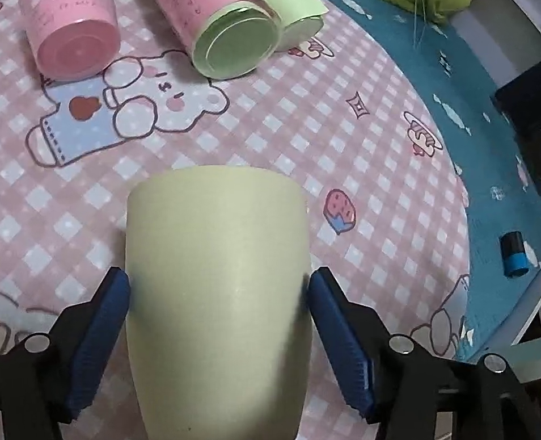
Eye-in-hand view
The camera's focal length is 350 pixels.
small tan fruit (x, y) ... no small tan fruit in view
